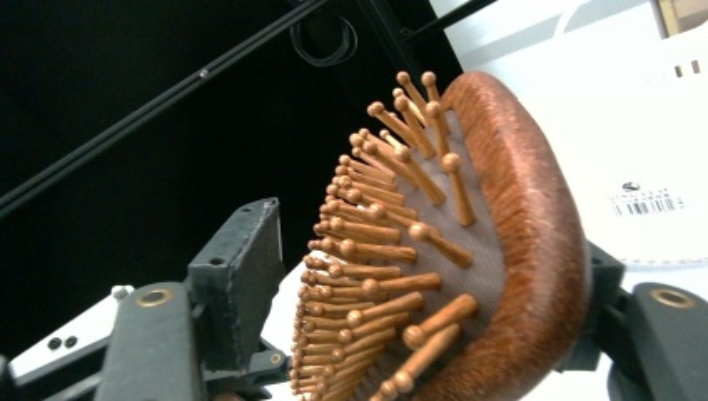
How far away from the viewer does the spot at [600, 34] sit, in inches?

47.9 in

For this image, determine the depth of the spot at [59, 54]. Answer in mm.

1044 mm

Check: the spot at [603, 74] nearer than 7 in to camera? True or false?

False

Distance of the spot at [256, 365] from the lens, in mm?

192 mm

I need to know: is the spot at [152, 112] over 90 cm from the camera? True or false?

True

